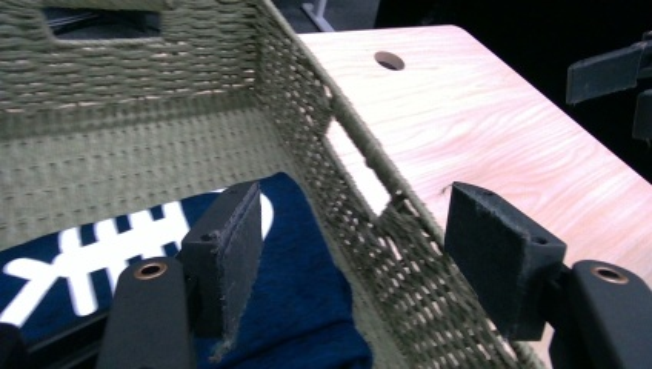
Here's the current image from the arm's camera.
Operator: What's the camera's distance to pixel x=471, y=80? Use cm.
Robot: Maybe 54.2 cm.
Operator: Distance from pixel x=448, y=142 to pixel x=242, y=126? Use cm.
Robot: That's roughly 25.7 cm.
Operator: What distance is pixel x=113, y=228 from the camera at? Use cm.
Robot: Depth: 20.0 cm.
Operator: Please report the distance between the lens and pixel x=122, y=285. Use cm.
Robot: Approximately 6.1 cm.
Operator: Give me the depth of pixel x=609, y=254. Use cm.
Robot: Looks like 37.6 cm.
